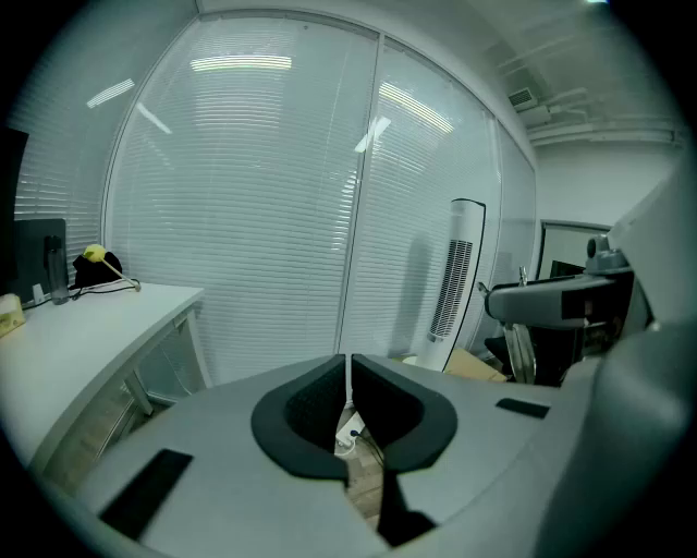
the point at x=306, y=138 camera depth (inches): 20.7
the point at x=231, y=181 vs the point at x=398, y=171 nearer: point at x=231, y=181
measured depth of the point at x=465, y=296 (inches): 24.0
